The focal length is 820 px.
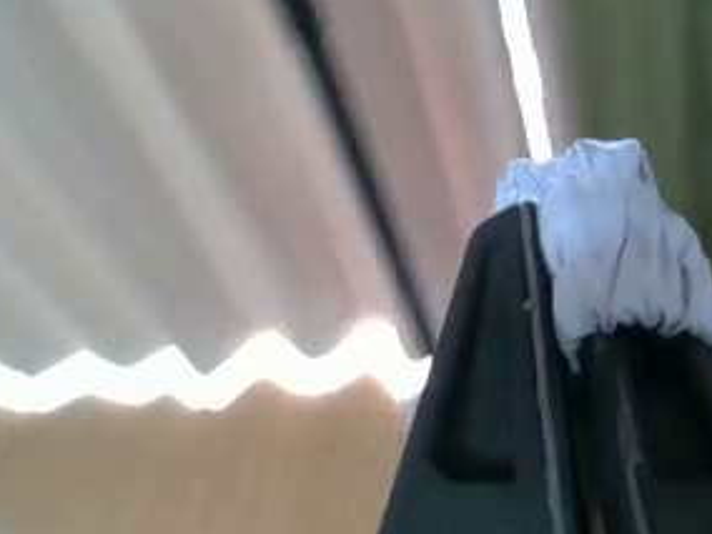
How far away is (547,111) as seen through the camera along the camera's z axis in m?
0.859

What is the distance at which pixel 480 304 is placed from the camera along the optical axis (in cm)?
12.0

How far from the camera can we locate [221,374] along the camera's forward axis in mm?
1333

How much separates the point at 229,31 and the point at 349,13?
0.131m

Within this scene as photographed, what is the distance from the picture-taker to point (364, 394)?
1.297m

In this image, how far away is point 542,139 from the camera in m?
0.888

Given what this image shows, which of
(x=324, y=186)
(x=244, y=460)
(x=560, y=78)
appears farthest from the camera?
(x=244, y=460)

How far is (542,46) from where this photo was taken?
0.805 metres

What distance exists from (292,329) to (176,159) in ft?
1.062

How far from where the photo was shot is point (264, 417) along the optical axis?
4.394ft

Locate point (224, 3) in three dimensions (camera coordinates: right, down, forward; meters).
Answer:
(-0.127, -0.263, 0.843)

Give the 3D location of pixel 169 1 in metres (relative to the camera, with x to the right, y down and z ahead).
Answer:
(-0.182, -0.267, 0.854)

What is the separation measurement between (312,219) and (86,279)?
375 mm

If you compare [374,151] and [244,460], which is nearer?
[374,151]

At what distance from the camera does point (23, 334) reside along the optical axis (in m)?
1.356

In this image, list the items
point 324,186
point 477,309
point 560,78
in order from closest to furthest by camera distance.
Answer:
point 477,309, point 560,78, point 324,186

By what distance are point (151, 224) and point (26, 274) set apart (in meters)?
0.254

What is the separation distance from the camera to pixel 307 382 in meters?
1.308

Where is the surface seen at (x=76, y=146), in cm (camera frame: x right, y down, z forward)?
(-32.3, -14.2, 102.5)

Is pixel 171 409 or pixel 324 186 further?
pixel 171 409

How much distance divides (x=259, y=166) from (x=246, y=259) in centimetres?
17.6

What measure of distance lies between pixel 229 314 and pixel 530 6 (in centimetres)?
64.8

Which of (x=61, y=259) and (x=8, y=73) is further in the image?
(x=61, y=259)
